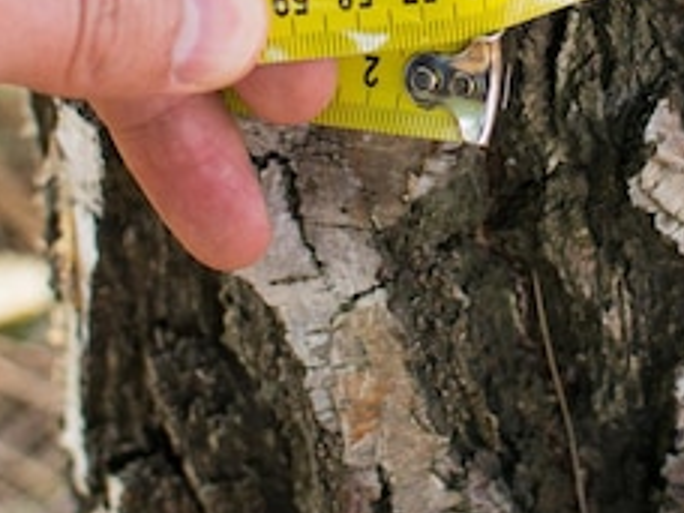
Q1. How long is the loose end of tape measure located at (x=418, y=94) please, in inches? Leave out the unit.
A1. 1.9

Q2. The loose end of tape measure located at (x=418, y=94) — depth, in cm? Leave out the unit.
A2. 50.2

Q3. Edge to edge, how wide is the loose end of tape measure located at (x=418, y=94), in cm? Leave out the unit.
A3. 1.5

